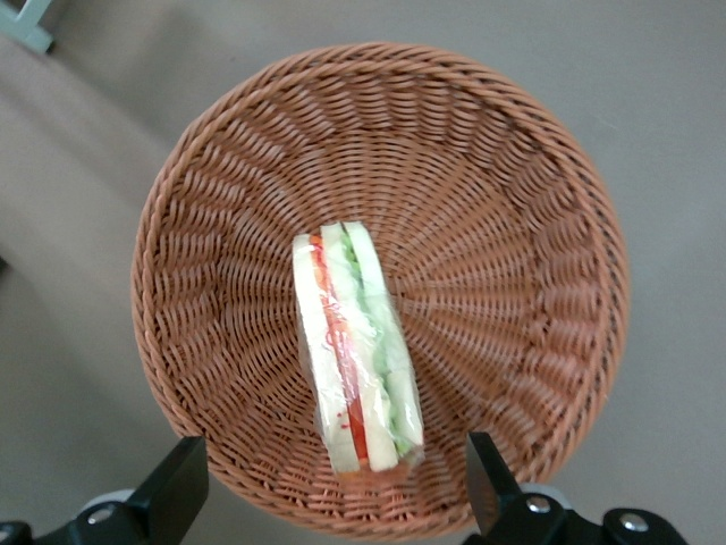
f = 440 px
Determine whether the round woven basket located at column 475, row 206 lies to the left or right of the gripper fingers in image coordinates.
right
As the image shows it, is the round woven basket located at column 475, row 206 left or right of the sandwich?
right
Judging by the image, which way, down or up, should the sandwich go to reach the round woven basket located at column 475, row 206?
up
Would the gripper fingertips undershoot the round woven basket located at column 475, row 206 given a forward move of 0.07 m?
Yep
